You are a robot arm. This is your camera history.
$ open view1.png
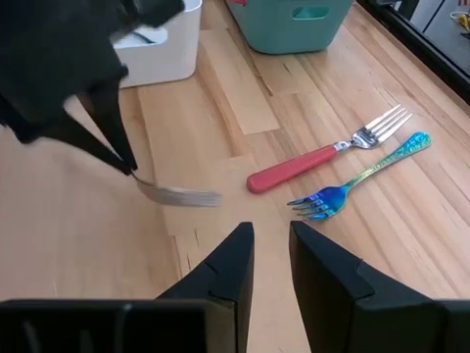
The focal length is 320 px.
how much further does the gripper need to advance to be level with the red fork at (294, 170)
The forward distance from the fingertips along the approach axis to the red fork at (294, 170) is 183 millimeters.
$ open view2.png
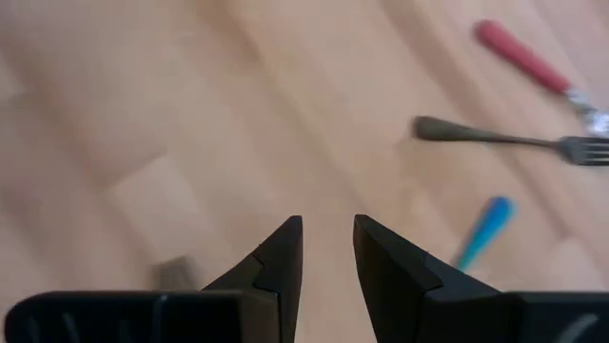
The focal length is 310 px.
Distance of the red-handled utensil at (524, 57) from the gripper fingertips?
Distance from the fingertips to the red-handled utensil at (524, 57): 273 millimeters.
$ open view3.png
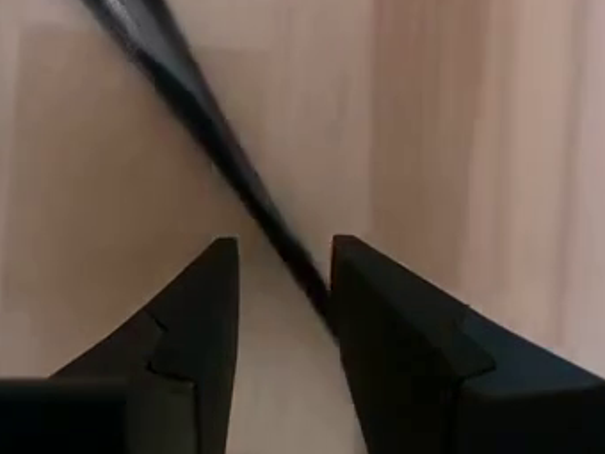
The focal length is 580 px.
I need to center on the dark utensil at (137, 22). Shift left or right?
To grasp the dark utensil at (137, 22), the jaws have to slide left.
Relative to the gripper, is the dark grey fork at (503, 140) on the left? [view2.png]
No.
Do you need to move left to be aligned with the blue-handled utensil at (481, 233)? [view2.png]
No.
